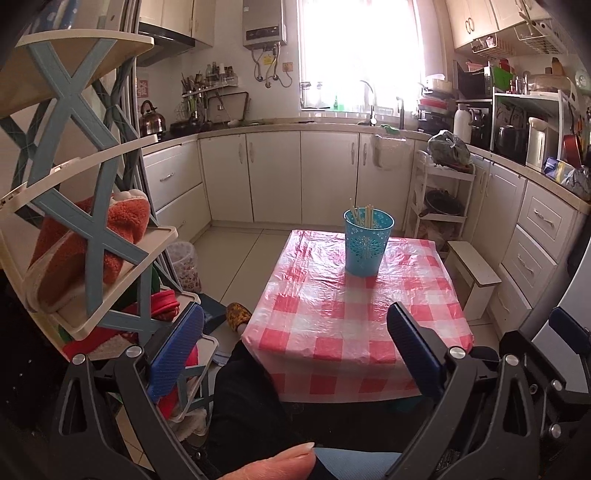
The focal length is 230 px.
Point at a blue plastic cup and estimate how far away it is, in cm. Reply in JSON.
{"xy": [364, 244], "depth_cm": 54.5}
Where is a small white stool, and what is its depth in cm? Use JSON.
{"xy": [464, 260], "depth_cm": 88.6}
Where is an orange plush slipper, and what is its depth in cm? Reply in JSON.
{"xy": [128, 209], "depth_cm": 24.8}
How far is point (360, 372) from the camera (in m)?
0.39
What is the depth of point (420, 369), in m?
0.07
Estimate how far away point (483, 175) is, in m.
0.92
